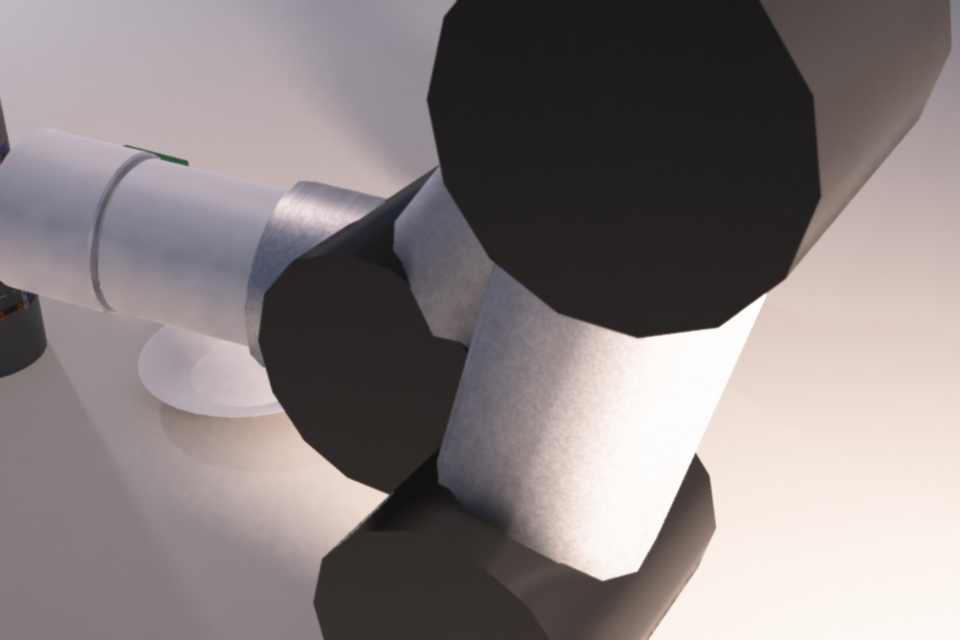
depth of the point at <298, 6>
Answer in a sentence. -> The range from the camera to the point at <298, 6> is 1512 mm.
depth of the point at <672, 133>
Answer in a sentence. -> The range from the camera to the point at <672, 133> is 306 mm.
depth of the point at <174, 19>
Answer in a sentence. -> The range from the camera to the point at <174, 19> is 1471 mm.
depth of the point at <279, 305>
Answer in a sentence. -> The range from the camera to the point at <279, 305> is 502 mm.
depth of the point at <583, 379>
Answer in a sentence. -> The range from the camera to the point at <583, 379> is 377 mm.
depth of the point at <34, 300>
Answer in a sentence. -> The range from the camera to the point at <34, 300> is 865 mm.
